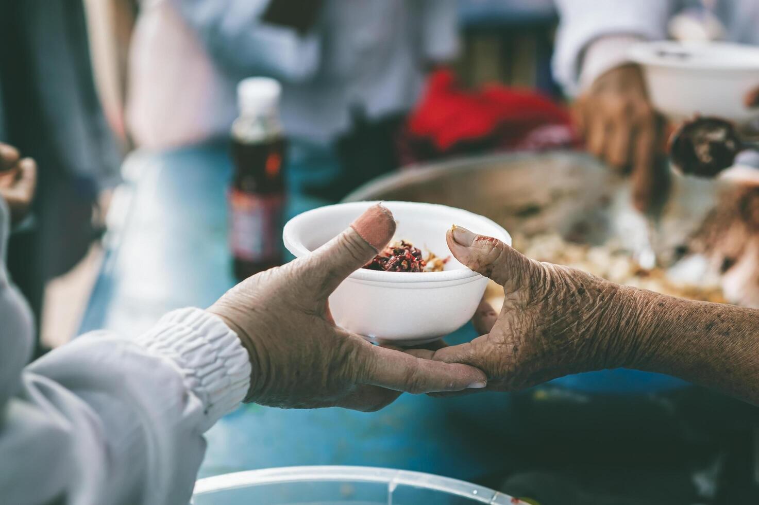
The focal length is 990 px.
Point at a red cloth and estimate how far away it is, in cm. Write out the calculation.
Location: (483, 121)
Endpoints: (408, 121), (571, 121)
Apparent span = 571 - 408 = 163 px
True span ≈ 21.5 cm
Depth = focal length * true span / apparent span = 990 * 21.5 / 163 = 130.6 cm
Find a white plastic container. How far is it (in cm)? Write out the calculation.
Location: (341, 487)
Endpoints: (195, 484), (523, 503)
Apparent span = sqrt((523 - 195)^2 + (503 - 484)^2) = 329 px
True span ≈ 20.7 cm
Depth = focal length * true span / apparent span = 990 * 20.7 / 329 = 62.3 cm
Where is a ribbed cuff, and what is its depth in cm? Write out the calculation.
Location: (203, 357)
Endpoints: (165, 315), (240, 400)
Apparent span = sqrt((240 - 165)^2 + (400 - 315)^2) = 113 px
True span ≈ 6.2 cm
Depth = focal length * true span / apparent span = 990 * 6.2 / 113 = 54.3 cm
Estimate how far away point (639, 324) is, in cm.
61.4
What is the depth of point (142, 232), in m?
1.09
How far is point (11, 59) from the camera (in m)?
1.20
